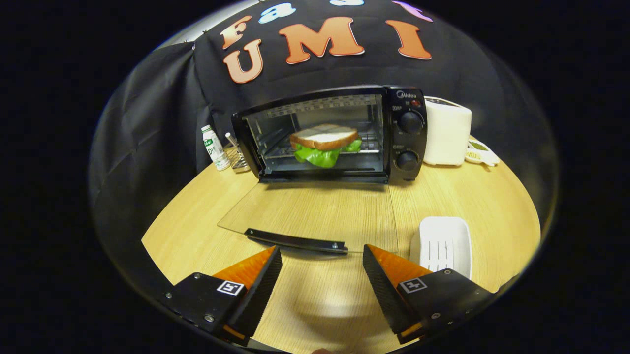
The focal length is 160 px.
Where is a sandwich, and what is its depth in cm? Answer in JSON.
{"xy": [318, 143], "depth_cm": 23.0}
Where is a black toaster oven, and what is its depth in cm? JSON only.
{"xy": [381, 111], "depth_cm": 19.0}
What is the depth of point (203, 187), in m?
0.415
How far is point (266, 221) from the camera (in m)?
0.255
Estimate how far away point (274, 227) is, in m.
0.242
